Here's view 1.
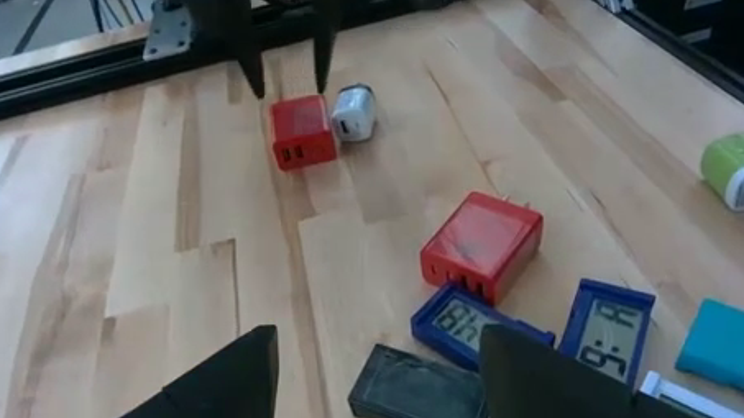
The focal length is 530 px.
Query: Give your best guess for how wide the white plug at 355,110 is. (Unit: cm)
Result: 3.3 cm
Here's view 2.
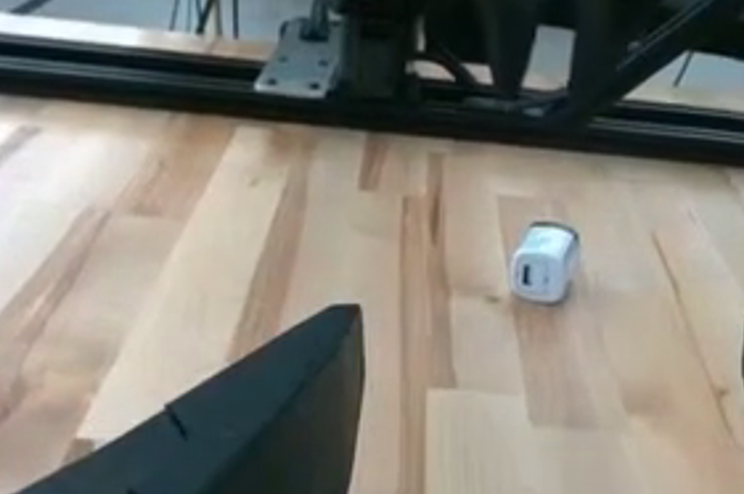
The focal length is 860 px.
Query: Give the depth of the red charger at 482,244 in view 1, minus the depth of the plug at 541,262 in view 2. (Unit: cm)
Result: -15.1 cm
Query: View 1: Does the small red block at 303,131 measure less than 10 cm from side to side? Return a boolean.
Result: true
